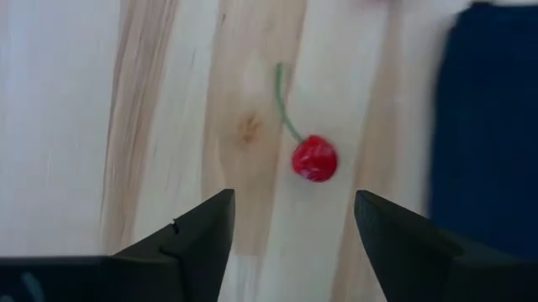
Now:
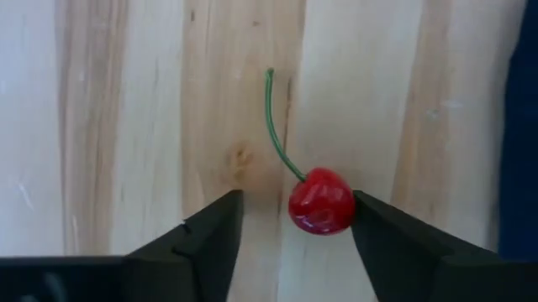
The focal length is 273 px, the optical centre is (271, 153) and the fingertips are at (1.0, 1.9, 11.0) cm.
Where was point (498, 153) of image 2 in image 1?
[430, 141]
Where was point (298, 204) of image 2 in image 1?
[298, 159]
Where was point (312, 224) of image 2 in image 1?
[307, 174]
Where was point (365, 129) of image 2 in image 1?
[341, 112]
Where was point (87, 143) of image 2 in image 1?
[131, 107]
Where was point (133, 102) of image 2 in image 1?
[172, 78]
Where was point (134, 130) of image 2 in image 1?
[171, 99]
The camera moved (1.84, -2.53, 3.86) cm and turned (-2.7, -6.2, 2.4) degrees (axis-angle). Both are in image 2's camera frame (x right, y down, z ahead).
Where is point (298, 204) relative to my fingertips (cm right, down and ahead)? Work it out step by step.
Same point in image 1: (298, 159)
Lens distortion: small
Corrected for the turn = (298, 159) rotated by (2.7, 6.2, -2.4) degrees = (328, 144)
Parallax in y = 144 − 204 = -60 px
Pixels from centre = 144 − 153 = -9 px
Depth = (focal length × move down − pixels from centre × move ahead) ÷ parallax = (273 × (-2.53) − (-9) × 3.86) ÷ (-60) = (-690.69 − (-34.74)) ÷ (-60) = -655.95 ÷ (-60) = 10.9 cm
Right of the camera = (x − centre x) × depth ÷ focal length = (298 − 271) × 10.9 ÷ 273 = 1.1 cm
Down from the camera = (y − centre y) × depth ÷ focal length = (204 − 153) × 10.9 ÷ 273 = 2.0 cm
From the fingertips = (right, down, depth) − fingertips = (1.1, 2.0, 10.9) − (1.0, 1.9, 11.0) = (0.1, 0.1, -0.1) cm
Between the fingers? yes
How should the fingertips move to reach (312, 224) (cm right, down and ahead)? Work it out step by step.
Same point in image 1: (307, 174)
Lens distortion: small
Corrected for the turn = (307, 174) rotated by (2.7, 6.2, -2.4) degrees = (338, 159)
Parallax in y = 159 − 224 = -65 px
Pixels from centre = 159 − 153 = 6 px
Depth = (focal length × move down − pixels from centre × move ahead) ÷ parallax = (273 × (-2.53) − 6 × 3.86) ÷ (-65) = (-690.69 − 23.16) ÷ (-65) = -713.85 ÷ (-65) = 11.0 cm
Right of the camera = (x − centre x) × depth ÷ focal length = (312 − 271) × 11.0 ÷ 273 = 1.7 cm
Down from the camera = (y − centre y) × depth ÷ focal length = (224 − 153) × 11.0 ÷ 273 = 2.9 cm
From the fingertips = (right, down, depth) − fingertips = (1.7, 2.9, 11.0) − (1.0, 1.9, 11.0) = (0.7, 1.0, 0.0) cm
Between the fingers? yes
